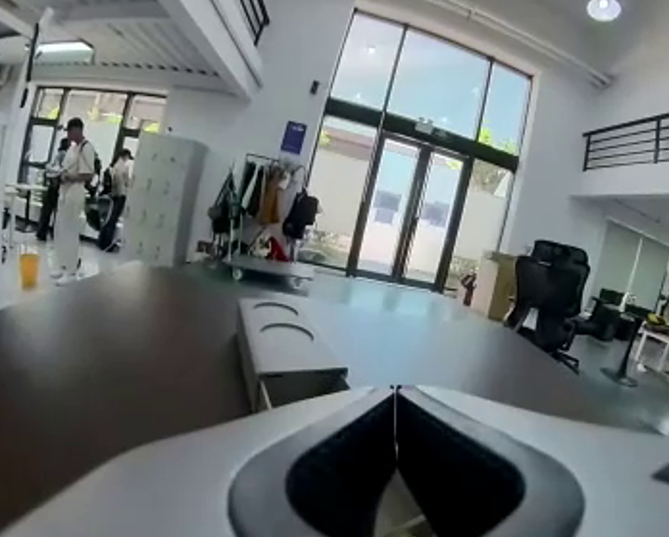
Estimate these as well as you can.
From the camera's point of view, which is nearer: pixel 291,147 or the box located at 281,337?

the box located at 281,337

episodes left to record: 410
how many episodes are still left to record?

410 episodes

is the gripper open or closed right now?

Looks closed, tips touching

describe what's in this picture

A wrist-camera view over a dark table with a grey box-like object on it, in a bright high-ceilinged office with tall glass doors, a clothes rack, an office chair and a few people by some lockers on the left.

